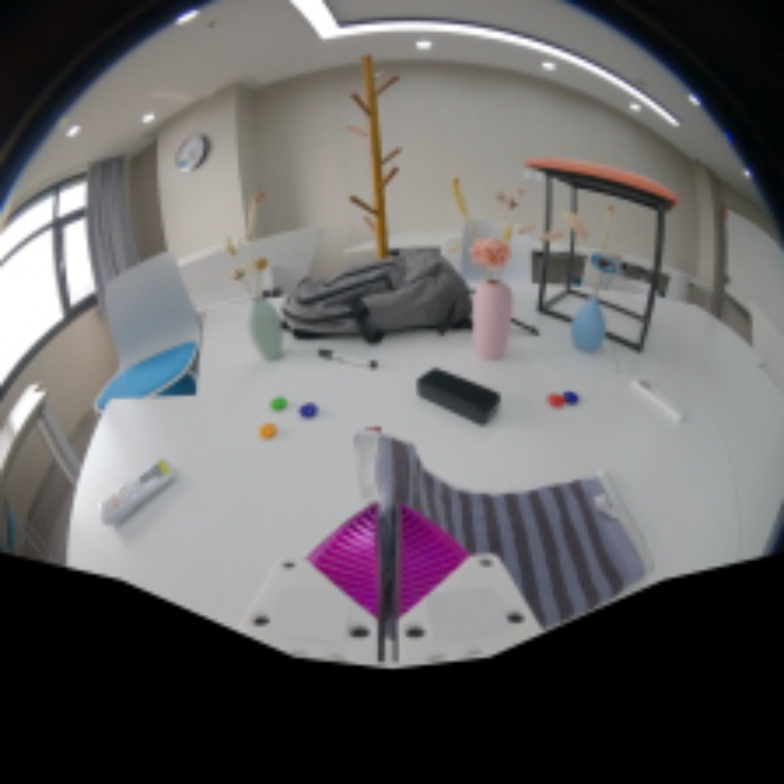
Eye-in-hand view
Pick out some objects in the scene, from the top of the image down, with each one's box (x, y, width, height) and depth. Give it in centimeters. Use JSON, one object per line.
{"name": "wooden coat rack", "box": [346, 56, 56, 203], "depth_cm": 106.1}
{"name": "gray backpack", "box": [284, 248, 188, 95], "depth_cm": 65.9}
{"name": "blue and white chair", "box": [94, 252, 106, 161], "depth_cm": 86.9}
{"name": "pink vase", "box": [472, 280, 39, 80], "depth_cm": 53.7}
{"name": "blue vase", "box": [570, 298, 36, 56], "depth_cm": 57.1}
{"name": "green vase", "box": [248, 298, 36, 62], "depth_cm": 60.1}
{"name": "black case", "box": [416, 368, 84, 56], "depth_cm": 44.7}

